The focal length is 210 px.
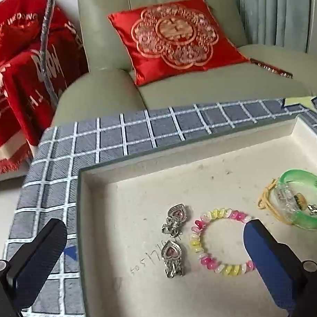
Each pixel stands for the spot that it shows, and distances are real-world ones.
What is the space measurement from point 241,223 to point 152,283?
0.322ft

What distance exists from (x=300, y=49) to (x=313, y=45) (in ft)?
0.299

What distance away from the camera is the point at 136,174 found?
240 mm

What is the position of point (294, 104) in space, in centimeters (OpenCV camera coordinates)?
(24.5, -9.7, 32.3)

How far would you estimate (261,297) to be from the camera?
0.442 feet

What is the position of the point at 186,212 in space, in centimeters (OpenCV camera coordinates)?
(2.7, 5.2, 20.3)

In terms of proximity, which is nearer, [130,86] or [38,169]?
[38,169]

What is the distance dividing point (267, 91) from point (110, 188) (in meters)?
0.504

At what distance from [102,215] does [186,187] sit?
93mm

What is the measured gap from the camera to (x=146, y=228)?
0.642 feet

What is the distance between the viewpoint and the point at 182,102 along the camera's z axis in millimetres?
544

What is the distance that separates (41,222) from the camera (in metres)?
0.214

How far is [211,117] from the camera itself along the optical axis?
315 mm

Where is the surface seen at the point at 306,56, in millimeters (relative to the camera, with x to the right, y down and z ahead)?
(583, -398, 618)

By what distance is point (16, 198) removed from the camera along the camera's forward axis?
3.087 feet

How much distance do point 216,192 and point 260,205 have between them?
48mm

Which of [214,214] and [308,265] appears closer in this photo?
[308,265]

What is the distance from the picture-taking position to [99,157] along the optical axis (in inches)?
11.07

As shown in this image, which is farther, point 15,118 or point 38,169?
point 15,118

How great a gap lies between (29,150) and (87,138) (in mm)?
530

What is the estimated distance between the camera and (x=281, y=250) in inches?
2.97

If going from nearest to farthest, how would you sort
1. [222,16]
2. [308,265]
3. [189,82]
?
[308,265] → [189,82] → [222,16]

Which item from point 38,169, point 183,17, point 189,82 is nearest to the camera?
point 38,169
